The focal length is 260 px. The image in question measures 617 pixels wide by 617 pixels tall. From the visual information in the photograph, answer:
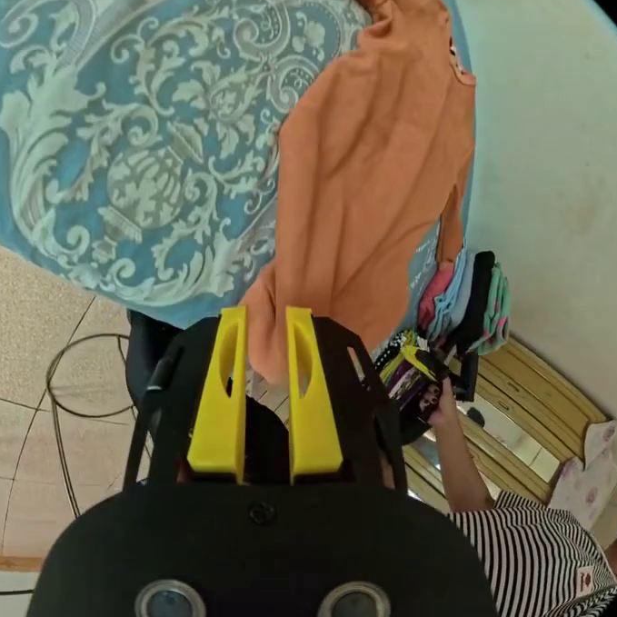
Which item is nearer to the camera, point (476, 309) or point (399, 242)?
point (399, 242)

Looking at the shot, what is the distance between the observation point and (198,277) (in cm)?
32.7

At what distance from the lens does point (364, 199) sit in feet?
1.623

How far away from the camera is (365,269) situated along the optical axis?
2.219ft

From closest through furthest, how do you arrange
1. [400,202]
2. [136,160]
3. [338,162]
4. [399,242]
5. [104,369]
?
[136,160] < [338,162] < [400,202] < [399,242] < [104,369]

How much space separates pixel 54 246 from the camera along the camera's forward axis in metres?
0.171

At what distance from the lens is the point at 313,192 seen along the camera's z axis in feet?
1.207

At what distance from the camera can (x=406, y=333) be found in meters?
1.391

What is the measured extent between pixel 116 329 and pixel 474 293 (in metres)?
1.846

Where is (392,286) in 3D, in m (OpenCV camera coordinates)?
(0.252, -0.066, 0.752)

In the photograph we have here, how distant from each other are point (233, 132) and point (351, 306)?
49.8 cm

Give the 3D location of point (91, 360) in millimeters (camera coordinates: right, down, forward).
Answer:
(-1040, 248, 922)

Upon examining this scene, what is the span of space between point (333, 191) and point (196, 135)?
0.823 feet

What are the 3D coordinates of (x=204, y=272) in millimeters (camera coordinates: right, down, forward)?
(-142, -52, 332)

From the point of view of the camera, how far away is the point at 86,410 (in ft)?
3.305

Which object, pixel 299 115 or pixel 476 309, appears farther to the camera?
pixel 476 309

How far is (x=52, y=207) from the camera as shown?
0.493 feet

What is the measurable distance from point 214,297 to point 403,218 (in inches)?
22.63

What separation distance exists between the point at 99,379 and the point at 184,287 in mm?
1204

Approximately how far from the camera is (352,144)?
0.400m

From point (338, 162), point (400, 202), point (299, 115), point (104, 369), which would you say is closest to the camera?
point (299, 115)

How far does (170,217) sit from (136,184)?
5.8cm

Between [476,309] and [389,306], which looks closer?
[389,306]
